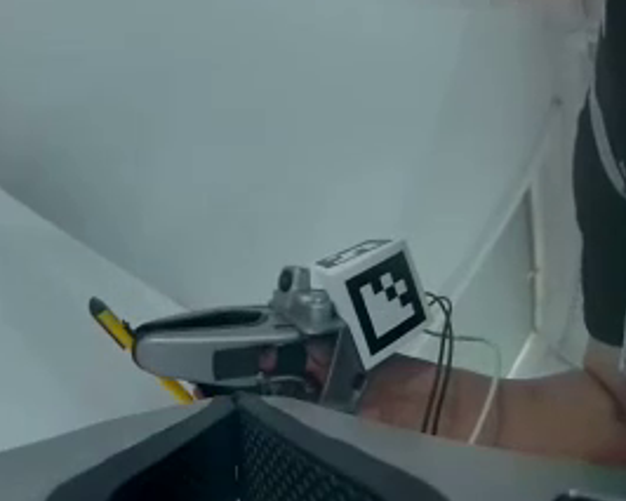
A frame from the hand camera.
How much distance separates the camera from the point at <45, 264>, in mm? About 352 millimetres from the camera.
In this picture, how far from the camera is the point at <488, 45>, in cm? I'd say 109.4 centimetres.
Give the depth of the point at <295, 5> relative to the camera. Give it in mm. It's about 606 millimetres away.
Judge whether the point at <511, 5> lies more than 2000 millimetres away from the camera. no
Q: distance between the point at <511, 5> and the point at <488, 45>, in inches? Best guess: 10.0 inches.
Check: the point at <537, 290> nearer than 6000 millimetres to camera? yes
